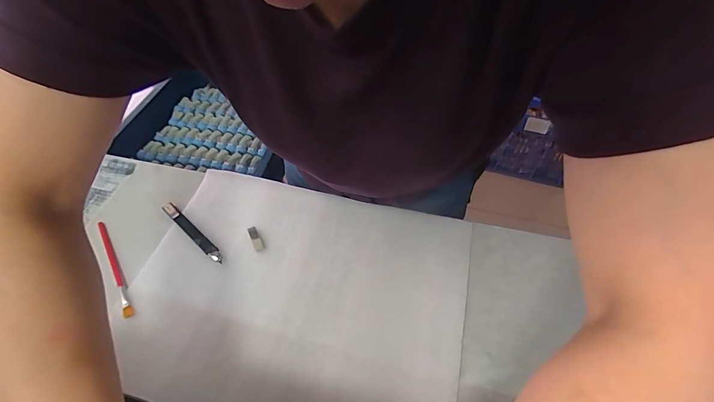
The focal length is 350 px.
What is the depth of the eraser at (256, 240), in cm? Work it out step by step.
Edge pixels: (251, 226), (261, 251)
Physical size parallel to the image plane ≈ 3.6 cm
Apparent size = √((261 - 251)² + (251 - 226)²) = 27 px
Distance = focal length · physical size / apparent size = 350 · 3.6 / 27 = 46.7 cm
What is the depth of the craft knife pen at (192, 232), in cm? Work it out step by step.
Edge pixels: (165, 204), (221, 261)
Physical size parallel to the image plane ≈ 11.1 cm
Apparent size = √((221 - 165)² + (261 - 204)²) = 80 px
Distance = focal length · physical size / apparent size = 350 · 11.1 / 80 = 48.6 cm
